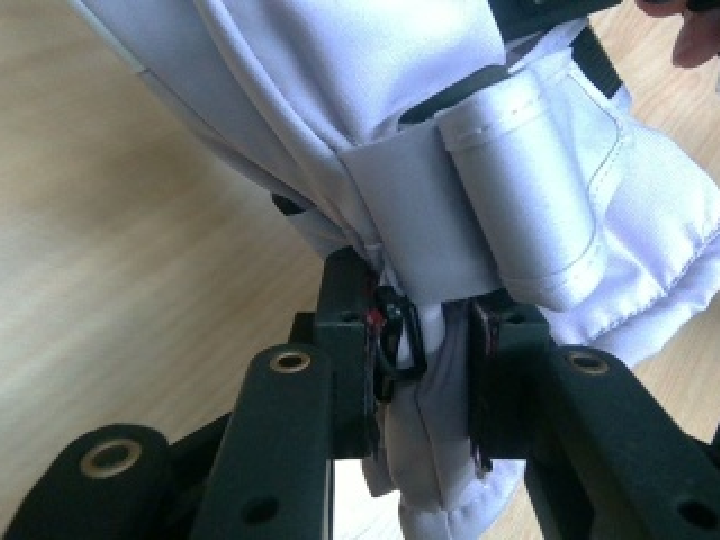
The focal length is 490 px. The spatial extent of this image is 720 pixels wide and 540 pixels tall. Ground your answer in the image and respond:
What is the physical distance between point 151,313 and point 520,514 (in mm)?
160

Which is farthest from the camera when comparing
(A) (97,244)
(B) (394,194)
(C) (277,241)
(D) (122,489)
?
(C) (277,241)

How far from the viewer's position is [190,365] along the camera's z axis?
16.7 cm

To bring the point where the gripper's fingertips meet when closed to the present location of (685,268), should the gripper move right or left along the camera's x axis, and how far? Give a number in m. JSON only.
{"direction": "right", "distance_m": 0.063}

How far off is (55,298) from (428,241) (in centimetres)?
13.7

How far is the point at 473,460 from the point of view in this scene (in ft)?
0.294

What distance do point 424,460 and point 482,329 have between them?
1.14 inches

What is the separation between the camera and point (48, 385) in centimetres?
15.1

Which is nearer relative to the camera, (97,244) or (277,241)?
(97,244)

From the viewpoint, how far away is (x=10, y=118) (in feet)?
0.566

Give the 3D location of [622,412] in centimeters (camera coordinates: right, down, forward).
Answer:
(3.4, 1.8, 6.2)

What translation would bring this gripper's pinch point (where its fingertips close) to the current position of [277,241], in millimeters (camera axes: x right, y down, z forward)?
(-43, -19, 80)

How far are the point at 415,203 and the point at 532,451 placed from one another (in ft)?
0.147

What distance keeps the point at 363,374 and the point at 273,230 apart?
0.125m

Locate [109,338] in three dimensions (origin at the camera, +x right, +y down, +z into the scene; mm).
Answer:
(-83, 23, 161)

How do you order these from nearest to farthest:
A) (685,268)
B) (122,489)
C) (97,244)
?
1. (122,489)
2. (685,268)
3. (97,244)

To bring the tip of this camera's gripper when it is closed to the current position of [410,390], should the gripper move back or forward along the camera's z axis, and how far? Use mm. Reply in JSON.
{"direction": "back", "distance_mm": 22}

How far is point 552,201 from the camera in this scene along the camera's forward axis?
0.220ft

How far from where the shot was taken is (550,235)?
0.069 metres

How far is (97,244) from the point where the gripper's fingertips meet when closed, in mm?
117

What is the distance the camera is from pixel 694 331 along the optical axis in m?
0.262

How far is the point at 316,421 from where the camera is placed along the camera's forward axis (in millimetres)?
61

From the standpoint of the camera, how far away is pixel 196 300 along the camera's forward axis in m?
0.175

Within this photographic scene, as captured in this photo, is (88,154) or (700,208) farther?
(88,154)

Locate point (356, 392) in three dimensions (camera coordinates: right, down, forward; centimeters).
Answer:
(-0.1, 2.0, 7.9)

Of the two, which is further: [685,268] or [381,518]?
[381,518]

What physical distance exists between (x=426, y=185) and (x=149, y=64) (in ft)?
0.168
